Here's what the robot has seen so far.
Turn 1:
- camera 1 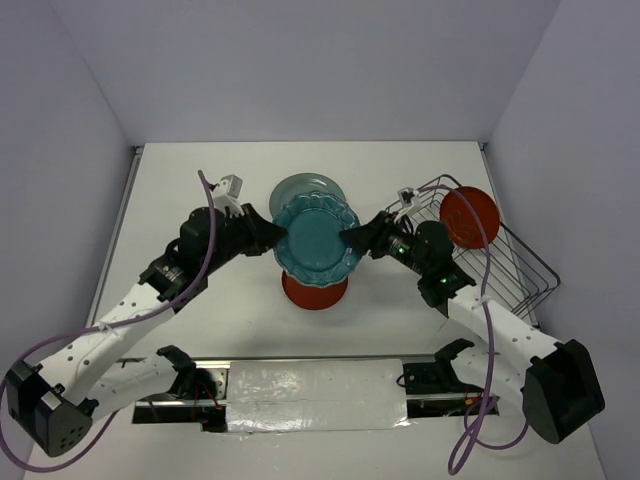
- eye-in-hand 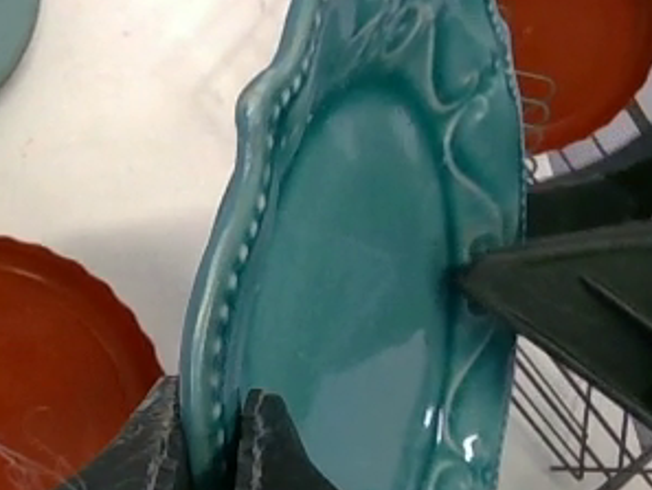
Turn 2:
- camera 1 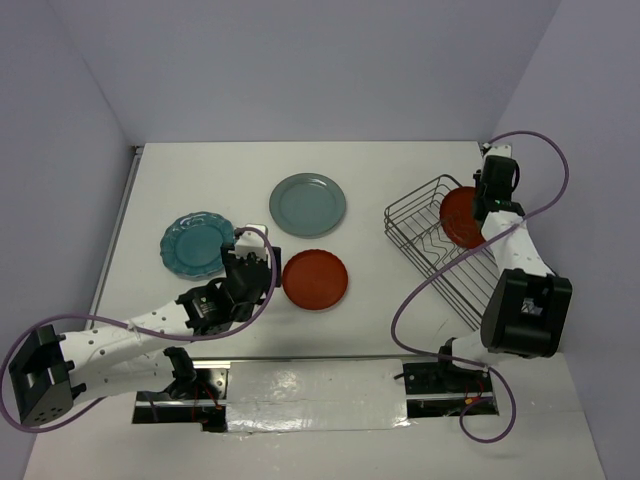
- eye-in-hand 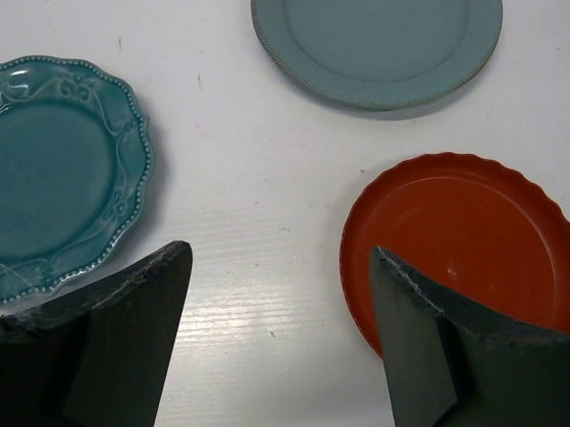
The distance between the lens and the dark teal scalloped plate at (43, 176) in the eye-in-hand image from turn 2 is 31.4 cm.
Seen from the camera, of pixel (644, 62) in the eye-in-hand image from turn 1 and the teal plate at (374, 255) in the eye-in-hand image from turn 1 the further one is pixel (644, 62) in the eye-in-hand image from turn 1.
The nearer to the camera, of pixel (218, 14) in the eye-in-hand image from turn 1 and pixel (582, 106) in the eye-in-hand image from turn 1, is pixel (218, 14) in the eye-in-hand image from turn 1.
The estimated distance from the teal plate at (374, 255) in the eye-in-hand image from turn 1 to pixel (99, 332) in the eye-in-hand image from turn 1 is 22.0 cm.
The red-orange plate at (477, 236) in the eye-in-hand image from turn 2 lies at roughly 29.3 cm from the camera.
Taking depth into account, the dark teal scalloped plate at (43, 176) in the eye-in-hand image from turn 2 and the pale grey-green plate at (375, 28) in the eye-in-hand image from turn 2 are 30.3 cm apart.
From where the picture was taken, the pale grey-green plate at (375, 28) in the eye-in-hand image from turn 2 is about 34.9 cm away.
